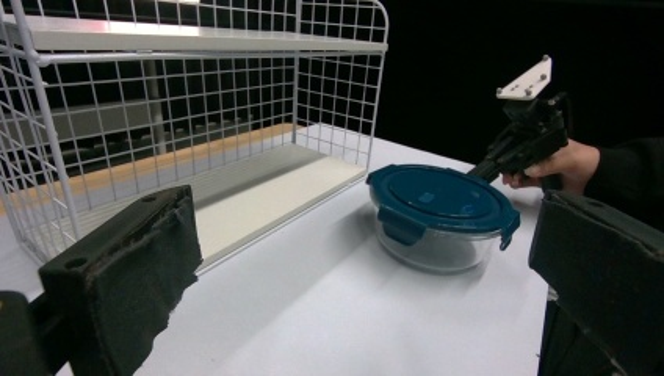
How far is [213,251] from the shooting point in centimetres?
31.9

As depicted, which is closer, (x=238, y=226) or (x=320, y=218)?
(x=238, y=226)

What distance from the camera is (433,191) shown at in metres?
0.369

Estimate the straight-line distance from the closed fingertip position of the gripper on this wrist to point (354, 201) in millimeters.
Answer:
356

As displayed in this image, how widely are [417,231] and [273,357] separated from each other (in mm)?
163

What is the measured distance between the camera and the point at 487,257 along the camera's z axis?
1.232 feet

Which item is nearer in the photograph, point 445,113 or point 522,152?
point 522,152

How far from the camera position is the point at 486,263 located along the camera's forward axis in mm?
363

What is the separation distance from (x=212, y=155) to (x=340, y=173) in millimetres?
203

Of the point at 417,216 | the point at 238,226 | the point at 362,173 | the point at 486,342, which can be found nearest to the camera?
the point at 486,342

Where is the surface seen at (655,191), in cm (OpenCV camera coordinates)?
(38.0, 0.5, 39.4)

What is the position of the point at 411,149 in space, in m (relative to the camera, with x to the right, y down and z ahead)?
(0.163, -0.077, 0.687)

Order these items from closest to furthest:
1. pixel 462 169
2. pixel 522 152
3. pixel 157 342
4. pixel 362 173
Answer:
1. pixel 157 342
2. pixel 522 152
3. pixel 362 173
4. pixel 462 169

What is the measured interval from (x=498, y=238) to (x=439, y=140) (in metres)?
0.487

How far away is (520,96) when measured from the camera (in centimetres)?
38.5

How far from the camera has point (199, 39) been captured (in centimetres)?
23.1

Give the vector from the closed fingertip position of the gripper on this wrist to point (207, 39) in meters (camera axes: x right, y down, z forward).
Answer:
(-0.097, -0.110, 0.124)

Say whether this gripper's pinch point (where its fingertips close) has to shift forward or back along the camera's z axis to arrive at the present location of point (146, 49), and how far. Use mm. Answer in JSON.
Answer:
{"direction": "forward", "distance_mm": 93}

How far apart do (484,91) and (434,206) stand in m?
0.560

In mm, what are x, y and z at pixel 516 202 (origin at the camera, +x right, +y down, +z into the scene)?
(280, 23, 510)

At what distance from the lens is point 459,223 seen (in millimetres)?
316

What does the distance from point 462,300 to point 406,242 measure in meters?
0.072

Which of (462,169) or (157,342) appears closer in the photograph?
(157,342)

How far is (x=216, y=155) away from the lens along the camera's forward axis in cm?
53.3

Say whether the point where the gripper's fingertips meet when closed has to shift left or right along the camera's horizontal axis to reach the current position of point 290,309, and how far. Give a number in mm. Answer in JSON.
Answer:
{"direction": "left", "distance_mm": 44}

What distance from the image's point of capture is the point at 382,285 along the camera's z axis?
318mm

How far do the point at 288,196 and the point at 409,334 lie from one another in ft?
0.738
